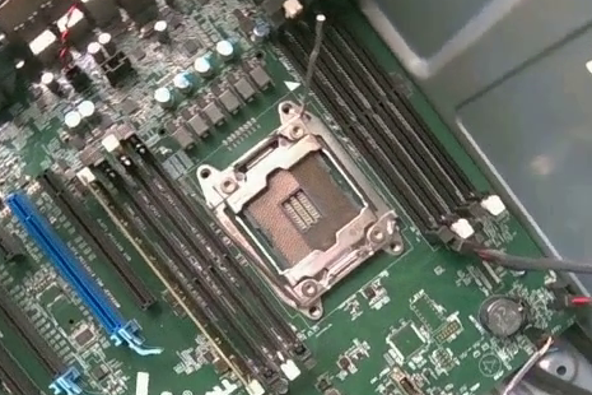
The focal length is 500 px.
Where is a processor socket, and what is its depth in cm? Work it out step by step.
Location: (296, 204)
Edges: (252, 149), (350, 271)
Size in the image = sqrt((350 - 252)**2 + (271 - 149)**2) = 156 px
True size ~ 8.3 cm
Distance from the camera = focal length * true size / size in the image = 500 * 8.3 / 156 = 26.6 cm
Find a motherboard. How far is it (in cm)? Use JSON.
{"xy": [222, 210], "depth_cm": 27.1}
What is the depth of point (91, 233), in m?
0.262
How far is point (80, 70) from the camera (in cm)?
25.7
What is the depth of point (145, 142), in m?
0.271
